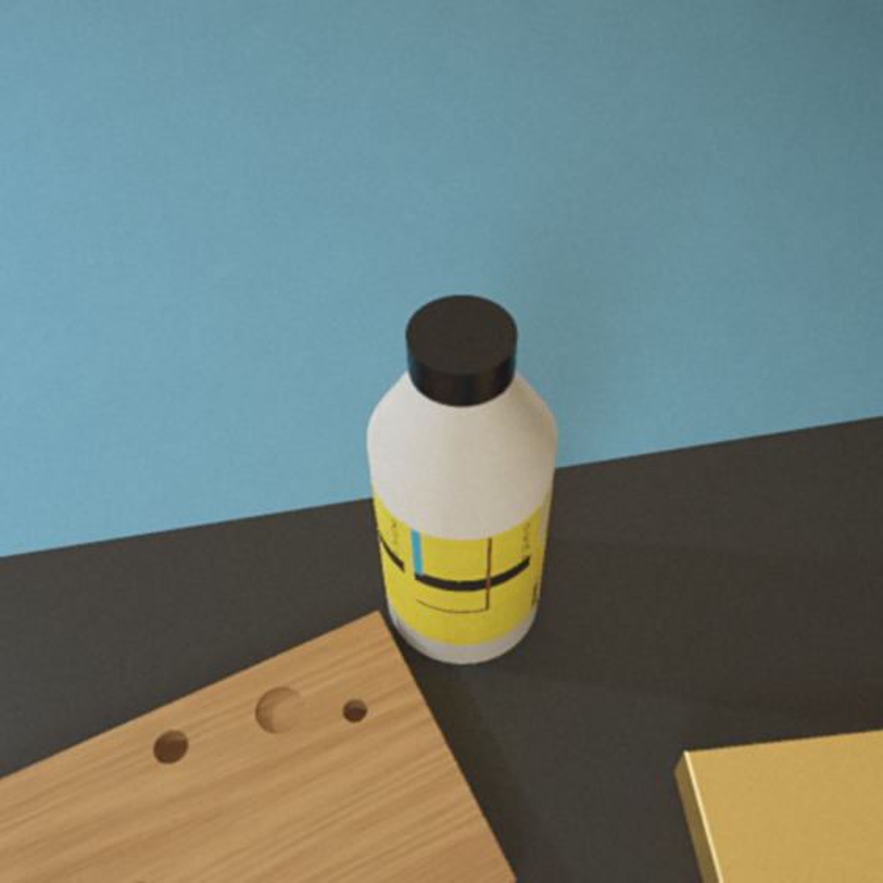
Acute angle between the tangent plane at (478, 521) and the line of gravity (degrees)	0
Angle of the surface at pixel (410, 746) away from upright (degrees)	90
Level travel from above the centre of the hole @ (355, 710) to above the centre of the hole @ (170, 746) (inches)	2.4
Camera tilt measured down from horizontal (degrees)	51
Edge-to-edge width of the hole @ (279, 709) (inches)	0.7
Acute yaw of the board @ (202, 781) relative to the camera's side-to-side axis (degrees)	26
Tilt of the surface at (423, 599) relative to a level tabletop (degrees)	90
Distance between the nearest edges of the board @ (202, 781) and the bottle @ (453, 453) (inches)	0.2
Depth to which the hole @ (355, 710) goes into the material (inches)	0.3
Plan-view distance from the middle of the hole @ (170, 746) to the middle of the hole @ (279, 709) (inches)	1.5
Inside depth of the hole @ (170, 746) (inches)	0.4
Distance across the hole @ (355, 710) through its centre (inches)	0.3
